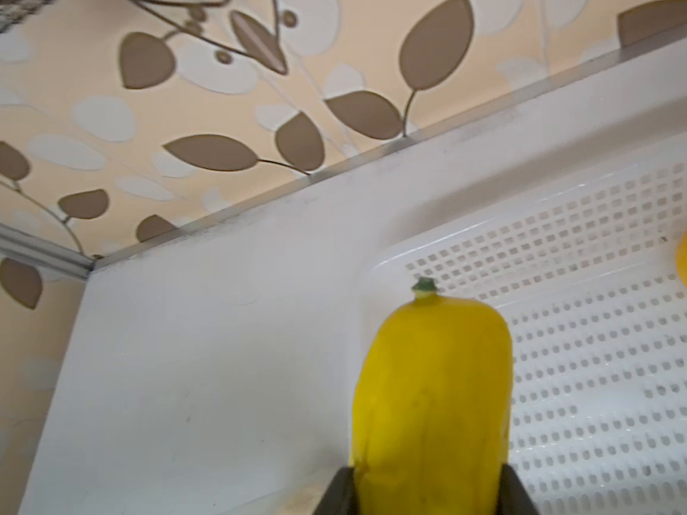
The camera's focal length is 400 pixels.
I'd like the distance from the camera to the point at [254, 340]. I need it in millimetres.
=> 537
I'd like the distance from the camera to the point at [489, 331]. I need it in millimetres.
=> 83
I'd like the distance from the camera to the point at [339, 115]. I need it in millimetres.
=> 528
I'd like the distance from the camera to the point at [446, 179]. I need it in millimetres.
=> 460
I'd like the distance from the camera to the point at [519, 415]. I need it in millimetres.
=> 316
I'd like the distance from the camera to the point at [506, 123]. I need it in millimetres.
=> 440
